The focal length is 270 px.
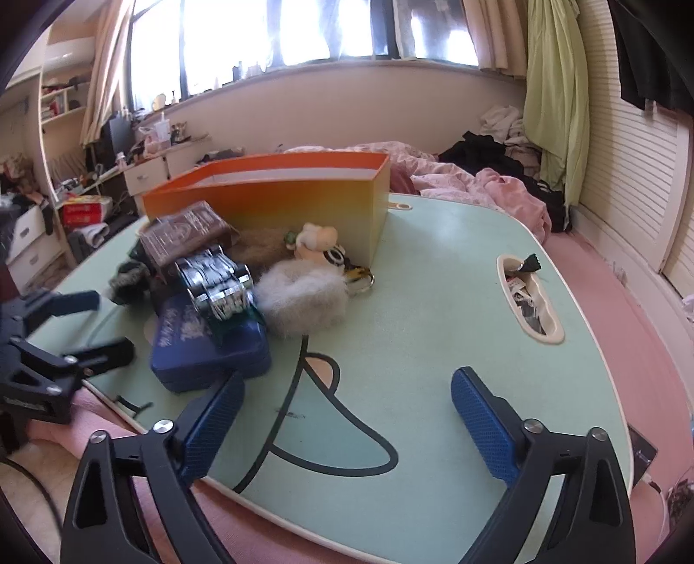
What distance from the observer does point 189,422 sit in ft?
0.219

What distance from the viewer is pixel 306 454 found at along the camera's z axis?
96 millimetres

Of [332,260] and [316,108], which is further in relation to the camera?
[316,108]

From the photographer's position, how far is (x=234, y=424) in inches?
4.14

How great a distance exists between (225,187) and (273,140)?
1398 mm

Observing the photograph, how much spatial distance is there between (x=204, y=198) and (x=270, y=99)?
140.6 centimetres

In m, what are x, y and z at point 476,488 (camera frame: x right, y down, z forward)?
(0.052, 0.078, 0.077)

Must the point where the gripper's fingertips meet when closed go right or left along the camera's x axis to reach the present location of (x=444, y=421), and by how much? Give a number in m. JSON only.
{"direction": "right", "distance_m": 0.043}

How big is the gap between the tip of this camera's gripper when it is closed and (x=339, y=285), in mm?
44

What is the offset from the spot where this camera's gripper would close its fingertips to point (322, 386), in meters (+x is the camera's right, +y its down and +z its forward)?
(-0.013, 0.007, -0.006)

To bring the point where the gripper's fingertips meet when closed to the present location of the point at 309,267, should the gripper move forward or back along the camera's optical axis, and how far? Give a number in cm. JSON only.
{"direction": "forward", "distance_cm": 2.4}

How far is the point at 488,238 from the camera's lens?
9.44 inches

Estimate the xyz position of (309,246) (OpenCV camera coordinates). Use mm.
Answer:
(-23, -30, 164)

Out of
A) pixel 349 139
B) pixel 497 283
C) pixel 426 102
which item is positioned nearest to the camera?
pixel 497 283

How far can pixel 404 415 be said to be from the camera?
0.357ft

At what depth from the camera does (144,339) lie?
14.5 cm

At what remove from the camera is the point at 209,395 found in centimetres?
8.2

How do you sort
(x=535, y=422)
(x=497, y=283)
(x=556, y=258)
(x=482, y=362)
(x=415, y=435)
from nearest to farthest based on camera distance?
(x=535, y=422) < (x=415, y=435) < (x=482, y=362) < (x=497, y=283) < (x=556, y=258)

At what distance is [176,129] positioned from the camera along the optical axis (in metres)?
1.154

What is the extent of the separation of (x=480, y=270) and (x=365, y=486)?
6.95 inches

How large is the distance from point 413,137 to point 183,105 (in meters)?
1.444

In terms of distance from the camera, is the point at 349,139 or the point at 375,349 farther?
the point at 349,139

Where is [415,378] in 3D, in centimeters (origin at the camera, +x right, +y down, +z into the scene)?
(3.4, 4.1, 12.5)

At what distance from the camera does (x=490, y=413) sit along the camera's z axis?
73 mm

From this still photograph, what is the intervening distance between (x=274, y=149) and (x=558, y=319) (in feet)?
5.027

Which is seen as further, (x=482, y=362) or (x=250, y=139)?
(x=250, y=139)

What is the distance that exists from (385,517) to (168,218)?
214 mm
